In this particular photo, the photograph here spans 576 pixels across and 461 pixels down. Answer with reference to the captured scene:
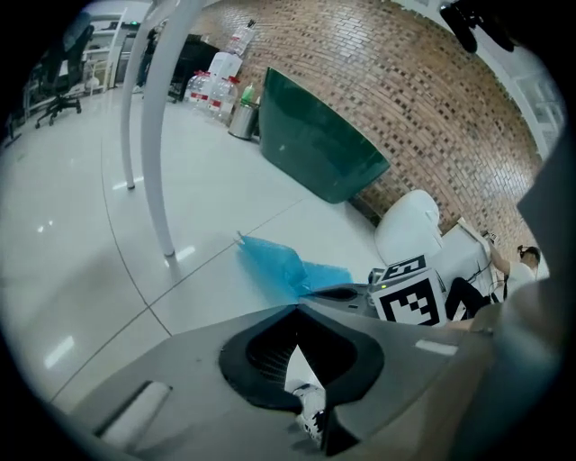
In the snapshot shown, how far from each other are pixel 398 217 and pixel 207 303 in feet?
4.09

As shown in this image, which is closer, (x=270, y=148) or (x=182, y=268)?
(x=182, y=268)

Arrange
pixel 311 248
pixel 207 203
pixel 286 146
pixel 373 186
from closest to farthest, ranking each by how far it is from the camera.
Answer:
pixel 207 203, pixel 311 248, pixel 286 146, pixel 373 186

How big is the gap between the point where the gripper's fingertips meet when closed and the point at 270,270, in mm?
322

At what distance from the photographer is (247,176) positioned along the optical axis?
0.71m

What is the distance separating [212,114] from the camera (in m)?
0.96

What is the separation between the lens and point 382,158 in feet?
2.19

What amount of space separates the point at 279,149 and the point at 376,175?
69.7 centimetres

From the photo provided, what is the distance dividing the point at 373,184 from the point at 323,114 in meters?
0.86

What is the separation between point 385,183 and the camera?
3.637 ft

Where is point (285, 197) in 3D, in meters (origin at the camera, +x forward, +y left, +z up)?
(0.763, 0.021, 0.203)

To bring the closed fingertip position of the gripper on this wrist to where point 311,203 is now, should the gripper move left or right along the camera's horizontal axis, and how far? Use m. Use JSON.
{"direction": "right", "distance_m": 0.142}

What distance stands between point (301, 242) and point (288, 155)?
654 millimetres

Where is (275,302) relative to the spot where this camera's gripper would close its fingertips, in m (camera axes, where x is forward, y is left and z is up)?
(0.261, 0.048, -0.152)

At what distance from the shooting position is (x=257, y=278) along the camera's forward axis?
0.39m

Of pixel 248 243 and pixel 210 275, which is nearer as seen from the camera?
pixel 210 275

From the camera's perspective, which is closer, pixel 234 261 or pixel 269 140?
pixel 234 261

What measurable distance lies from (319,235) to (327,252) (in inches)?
4.05

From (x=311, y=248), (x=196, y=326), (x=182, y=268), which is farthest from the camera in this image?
(x=311, y=248)

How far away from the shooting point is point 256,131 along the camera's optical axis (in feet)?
4.13

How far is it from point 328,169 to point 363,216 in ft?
2.43

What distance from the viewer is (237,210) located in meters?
0.52

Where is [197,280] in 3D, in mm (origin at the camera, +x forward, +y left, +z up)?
(302, 237, -123)

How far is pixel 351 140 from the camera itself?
0.65 m

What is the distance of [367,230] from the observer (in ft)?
3.66

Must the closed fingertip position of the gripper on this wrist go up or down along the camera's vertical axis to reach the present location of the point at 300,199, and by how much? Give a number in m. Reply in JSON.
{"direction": "up", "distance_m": 0.264}

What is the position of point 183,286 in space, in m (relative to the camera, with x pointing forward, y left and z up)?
(0.272, 0.262, -0.133)
